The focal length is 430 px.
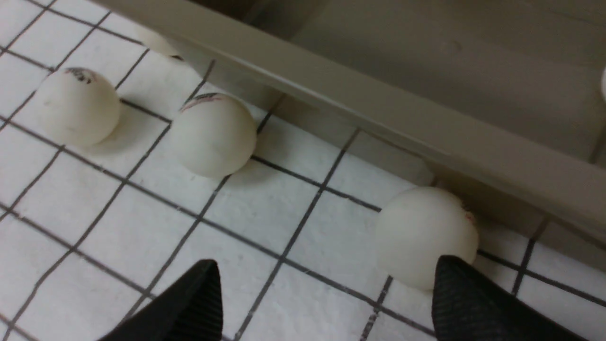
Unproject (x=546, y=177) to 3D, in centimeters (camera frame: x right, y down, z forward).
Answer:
(5.7, 0.0, 10.5)

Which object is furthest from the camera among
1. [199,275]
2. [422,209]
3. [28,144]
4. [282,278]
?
[28,144]

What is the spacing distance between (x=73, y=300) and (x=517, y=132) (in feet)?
0.72

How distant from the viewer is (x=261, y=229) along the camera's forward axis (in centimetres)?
20.2

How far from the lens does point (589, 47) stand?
0.747 feet

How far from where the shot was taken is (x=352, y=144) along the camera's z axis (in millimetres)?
199

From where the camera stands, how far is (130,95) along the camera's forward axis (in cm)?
24.8

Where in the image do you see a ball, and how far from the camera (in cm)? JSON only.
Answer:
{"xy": [423, 237], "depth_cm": 16.0}

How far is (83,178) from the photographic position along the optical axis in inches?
8.84

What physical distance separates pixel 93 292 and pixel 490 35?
0.24 metres

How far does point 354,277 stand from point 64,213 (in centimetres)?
14.7

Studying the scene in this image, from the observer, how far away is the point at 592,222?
0.331 feet

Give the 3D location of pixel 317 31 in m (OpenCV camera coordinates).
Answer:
(0.003, -0.086, 0.253)

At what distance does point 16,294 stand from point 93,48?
15.3 cm

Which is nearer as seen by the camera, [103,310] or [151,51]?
[103,310]

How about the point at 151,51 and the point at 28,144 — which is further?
the point at 151,51

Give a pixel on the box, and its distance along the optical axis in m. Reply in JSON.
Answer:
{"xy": [379, 119], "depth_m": 0.118}

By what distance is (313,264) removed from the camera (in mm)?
191

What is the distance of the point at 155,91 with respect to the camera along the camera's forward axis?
0.812 feet
